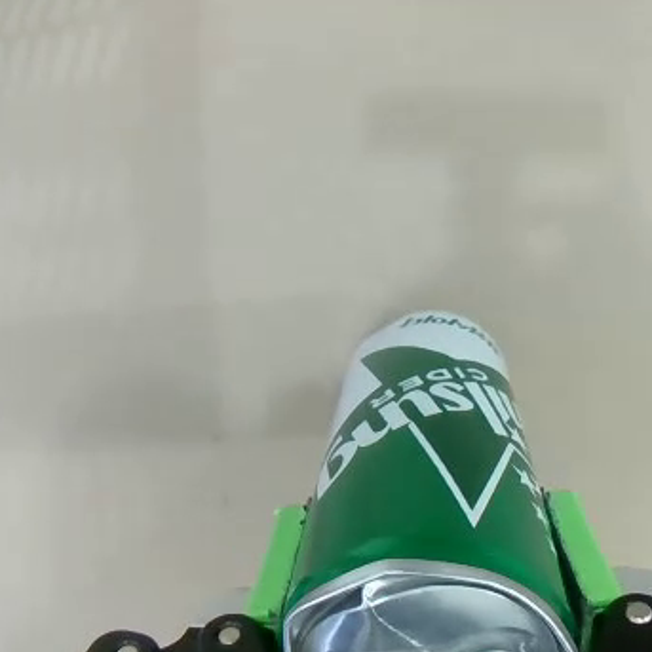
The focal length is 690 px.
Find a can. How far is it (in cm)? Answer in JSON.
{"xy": [432, 626], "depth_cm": 9.9}
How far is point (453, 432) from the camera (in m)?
0.14
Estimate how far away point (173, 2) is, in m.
0.22
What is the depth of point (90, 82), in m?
0.23
